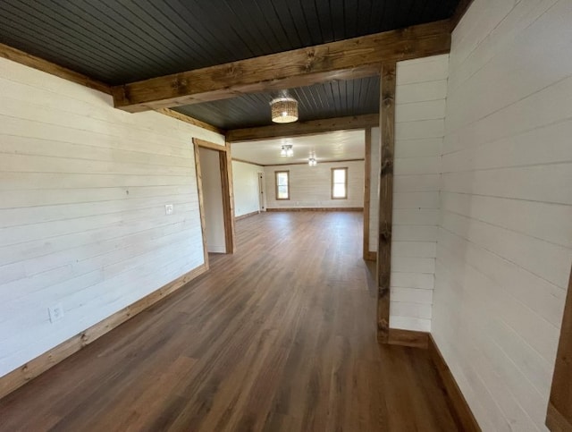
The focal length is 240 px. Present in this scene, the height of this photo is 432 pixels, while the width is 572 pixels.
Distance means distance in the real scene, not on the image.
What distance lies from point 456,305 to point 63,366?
2899mm

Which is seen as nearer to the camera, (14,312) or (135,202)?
(14,312)

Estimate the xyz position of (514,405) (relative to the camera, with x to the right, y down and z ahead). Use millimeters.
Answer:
(913, 758, 943)

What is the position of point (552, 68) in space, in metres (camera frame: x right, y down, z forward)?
(0.85, -0.47, 0.76)

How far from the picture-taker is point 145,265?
269 cm

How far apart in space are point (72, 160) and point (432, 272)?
3045 millimetres

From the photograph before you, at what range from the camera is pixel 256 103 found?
2863 millimetres

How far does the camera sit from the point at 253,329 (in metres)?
2.21

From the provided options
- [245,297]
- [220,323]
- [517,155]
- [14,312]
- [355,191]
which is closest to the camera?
[517,155]

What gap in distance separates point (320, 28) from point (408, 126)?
0.89 meters

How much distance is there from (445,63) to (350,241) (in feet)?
12.9

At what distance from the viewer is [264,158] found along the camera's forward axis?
340 inches

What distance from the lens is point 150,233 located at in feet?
9.09

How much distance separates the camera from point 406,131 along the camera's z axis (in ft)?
5.57

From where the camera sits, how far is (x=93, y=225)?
214 cm

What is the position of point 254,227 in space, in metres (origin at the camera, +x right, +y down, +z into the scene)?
(-0.98, 0.36, 7.26)

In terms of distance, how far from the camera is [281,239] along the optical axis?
565 centimetres

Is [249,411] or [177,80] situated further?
[177,80]

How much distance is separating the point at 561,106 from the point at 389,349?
5.98ft

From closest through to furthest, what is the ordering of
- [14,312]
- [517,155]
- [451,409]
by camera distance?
[517,155], [451,409], [14,312]

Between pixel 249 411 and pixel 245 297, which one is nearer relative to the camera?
pixel 249 411

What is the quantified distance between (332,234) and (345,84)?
3.94m

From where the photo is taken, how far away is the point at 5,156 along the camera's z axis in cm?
160
